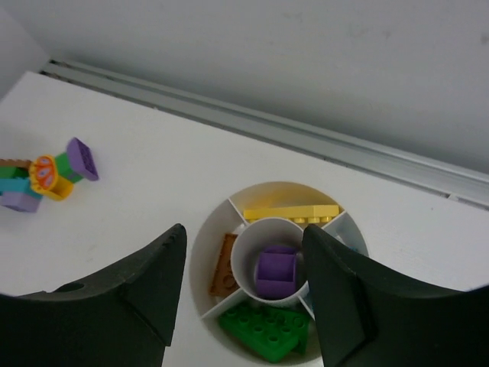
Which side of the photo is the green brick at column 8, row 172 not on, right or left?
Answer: right
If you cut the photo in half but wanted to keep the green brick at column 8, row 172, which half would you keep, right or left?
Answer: left
